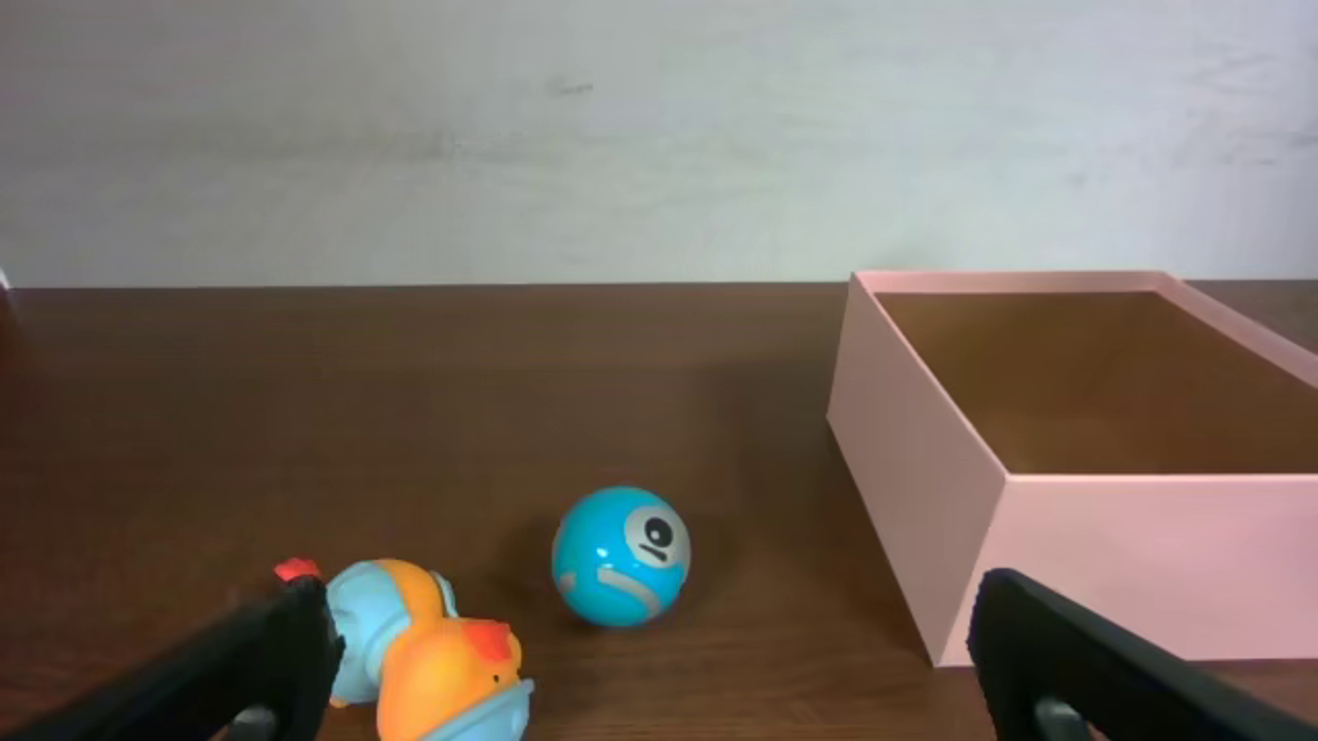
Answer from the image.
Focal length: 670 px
the blue ball seen at (x=620, y=542) real width = 0.055 meters
